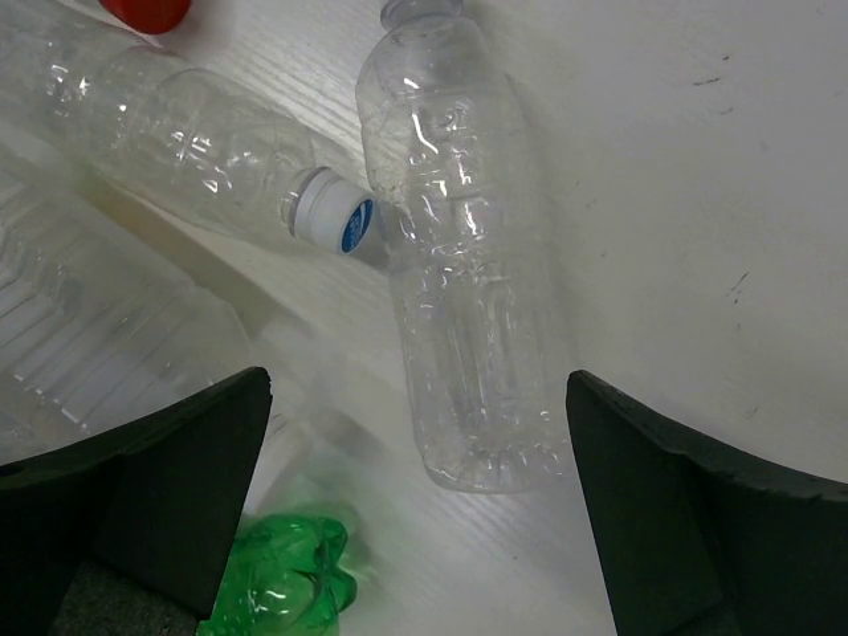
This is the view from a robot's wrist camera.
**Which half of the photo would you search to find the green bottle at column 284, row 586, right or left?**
Left.

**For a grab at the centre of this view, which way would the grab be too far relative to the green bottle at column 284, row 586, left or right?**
Right.

